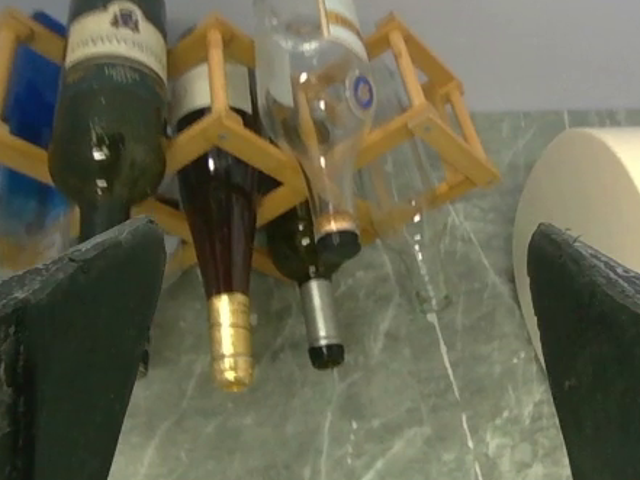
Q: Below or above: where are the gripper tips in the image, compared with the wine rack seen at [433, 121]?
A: Below
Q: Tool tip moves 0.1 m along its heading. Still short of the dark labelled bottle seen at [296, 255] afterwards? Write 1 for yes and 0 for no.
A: 1
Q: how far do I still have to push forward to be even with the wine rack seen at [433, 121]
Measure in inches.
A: 9.5 in
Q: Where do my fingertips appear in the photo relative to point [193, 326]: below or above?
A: Above
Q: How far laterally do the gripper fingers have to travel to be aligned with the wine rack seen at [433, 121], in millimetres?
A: Right: 51 mm
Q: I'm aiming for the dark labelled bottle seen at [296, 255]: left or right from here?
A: Left
